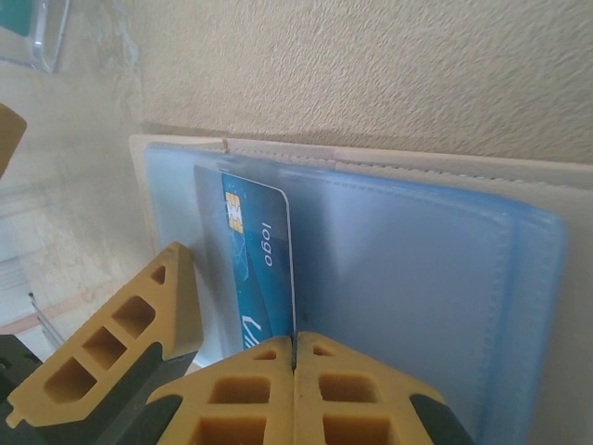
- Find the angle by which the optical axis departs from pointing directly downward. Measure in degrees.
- 48°
